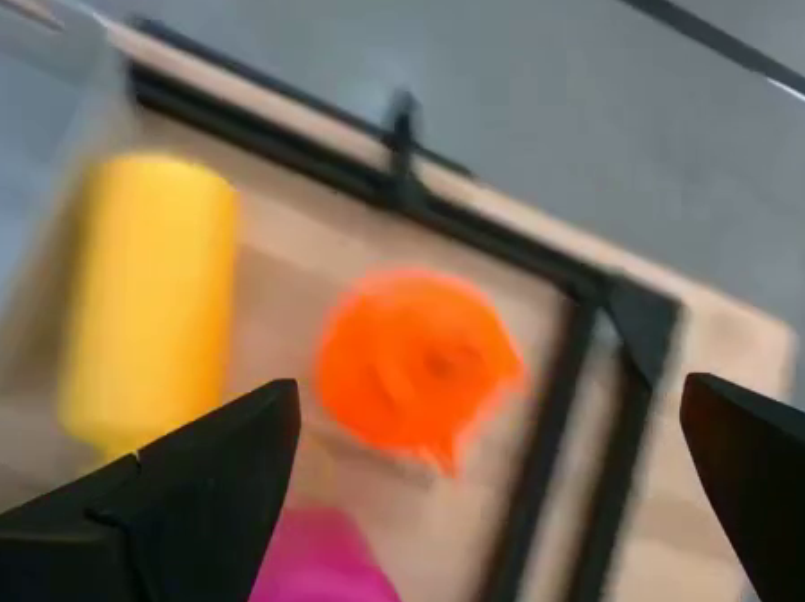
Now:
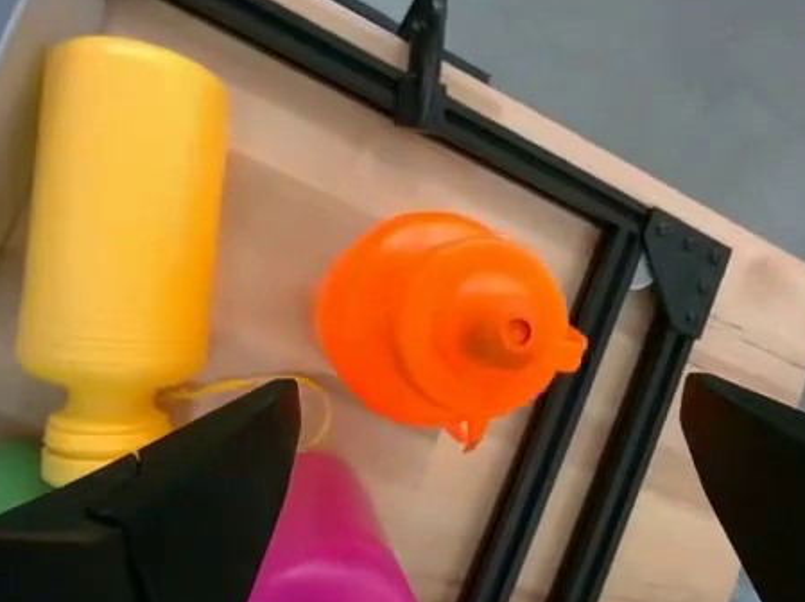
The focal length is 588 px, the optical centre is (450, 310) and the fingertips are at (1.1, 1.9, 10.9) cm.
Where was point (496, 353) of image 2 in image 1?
[456, 374]
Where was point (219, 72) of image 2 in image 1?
[229, 178]
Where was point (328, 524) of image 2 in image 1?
[332, 556]
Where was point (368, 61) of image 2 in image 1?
[353, 162]
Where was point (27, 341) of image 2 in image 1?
[69, 406]
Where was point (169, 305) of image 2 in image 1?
[190, 370]
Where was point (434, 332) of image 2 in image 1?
[407, 363]
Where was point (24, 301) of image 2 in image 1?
[65, 374]
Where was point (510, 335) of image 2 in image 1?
[465, 359]
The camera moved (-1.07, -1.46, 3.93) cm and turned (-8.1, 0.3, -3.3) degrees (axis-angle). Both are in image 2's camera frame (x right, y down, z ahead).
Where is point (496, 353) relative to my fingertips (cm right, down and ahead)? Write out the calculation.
Same point in image 1: (456, 374)
Lens distortion: small
Corrected for the turn = (456, 374) rotated by (8.1, -0.3, 3.3) degrees = (452, 291)
Shift in y = 291 - 353 = -62 px
Pixels from centre = 291 - 310 = -19 px
Depth = (focal length * move down - pixels from centre * move ahead) / shift = (588 * (-1.46) - (-19) * 3.93) / (-62) = (-858.48 - (-74.67)) / (-62) = -783.81 / (-62) = 12.6 cm
Right of the camera = (x - centre x) * depth / focal length = (496 - 450) * 12.6 / 588 = 1.0 cm
Down from the camera = (y - centre y) * depth / focal length = (353 - 310) * 12.6 / 588 = 0.9 cm
From the fingertips = (right, down, depth) - fingertips = (1.0, 0.9, 12.6) - (1.1, 1.9, 10.9) = (-0.1, -1.0, 1.7) cm
Between the fingers? no
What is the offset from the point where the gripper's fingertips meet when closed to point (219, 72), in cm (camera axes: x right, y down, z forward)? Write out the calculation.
Same point in image 1: (229, 178)
Lens distortion: small
Corrected for the turn = (229, 178) rotated by (8.1, -0.3, 3.3) degrees = (226, 73)
Shift in x = 226 - 219 = 7 px, too small to triangulate
Estimated depth ≈ 29.4 cm
Right of the camera ≈ -11.7 cm
Down from the camera ≈ -12.0 cm
From the fingertips = (right, down, depth) - fingertips = (-11.7, -12.0, 29.4) - (1.1, 1.9, 10.9) = (-12.8, -13.9, 18.5) cm
Between the fingers? no
